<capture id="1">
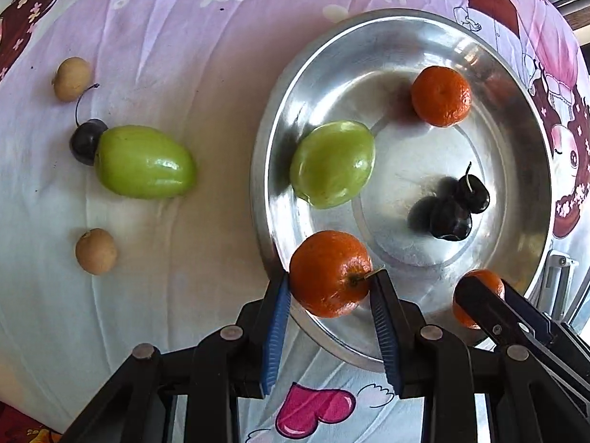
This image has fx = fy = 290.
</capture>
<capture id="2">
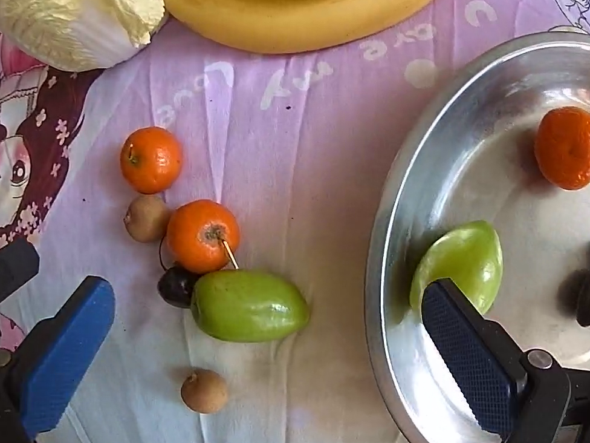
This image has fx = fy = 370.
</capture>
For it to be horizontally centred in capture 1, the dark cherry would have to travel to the left.
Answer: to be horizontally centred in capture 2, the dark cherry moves right.
